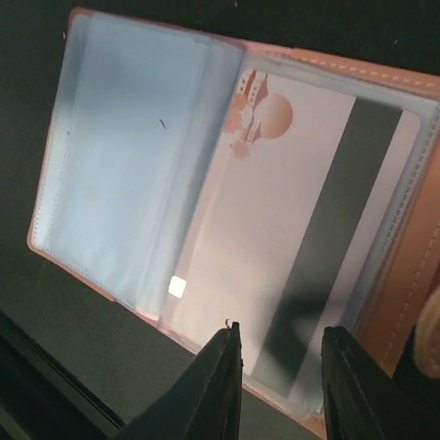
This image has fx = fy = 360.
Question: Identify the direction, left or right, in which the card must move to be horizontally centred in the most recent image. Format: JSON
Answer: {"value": "left"}

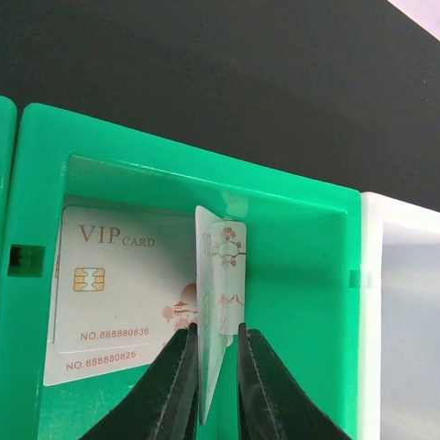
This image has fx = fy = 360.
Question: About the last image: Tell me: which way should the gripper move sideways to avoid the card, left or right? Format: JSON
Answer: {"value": "right"}

